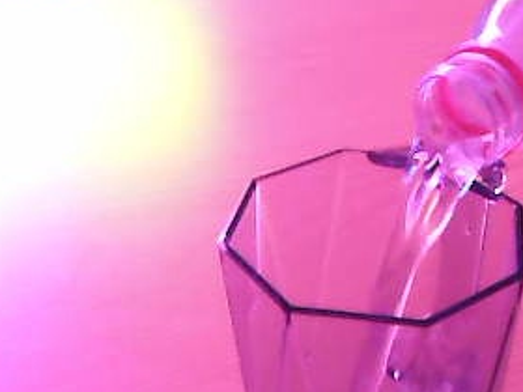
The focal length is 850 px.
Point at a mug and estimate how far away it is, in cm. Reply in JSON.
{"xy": [370, 350], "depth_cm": 19.7}
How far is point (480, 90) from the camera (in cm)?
24.0
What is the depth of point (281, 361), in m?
0.21
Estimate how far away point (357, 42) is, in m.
0.60
